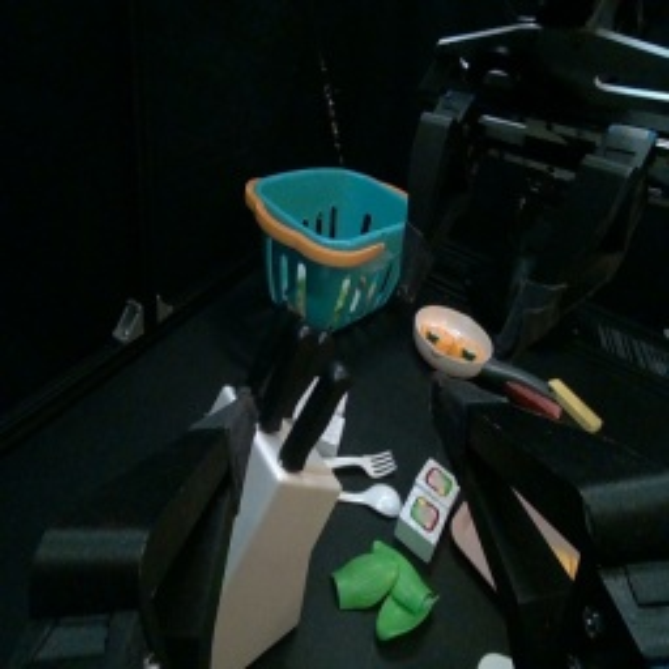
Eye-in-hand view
- Find the real distance, not the image one, between the pan at (458,338) and point (565,354).
- 21 cm
- Find the real distance, not the image one, between point (194,228) and point (348,35).
- 50 cm
- Find the real distance, not the image one, between point (82,215) and point (40,440).
- 17 cm
- Find the real distance, not the image one, between point (223,218) and point (448,552).
- 45 cm
- Guess how far the pan at (458,338) is from the lens.
- 63 cm
